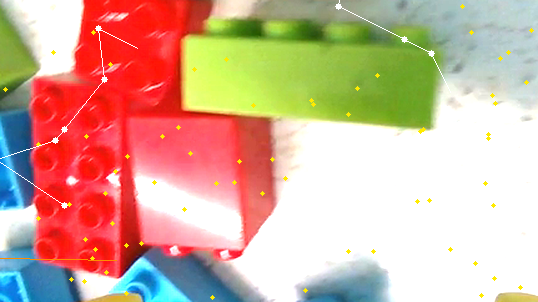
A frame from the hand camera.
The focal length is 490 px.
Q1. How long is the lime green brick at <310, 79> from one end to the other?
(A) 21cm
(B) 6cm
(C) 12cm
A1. B

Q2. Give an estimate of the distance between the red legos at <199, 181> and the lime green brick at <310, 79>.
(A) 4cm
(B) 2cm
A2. A

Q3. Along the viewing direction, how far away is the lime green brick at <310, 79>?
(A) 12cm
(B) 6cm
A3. A

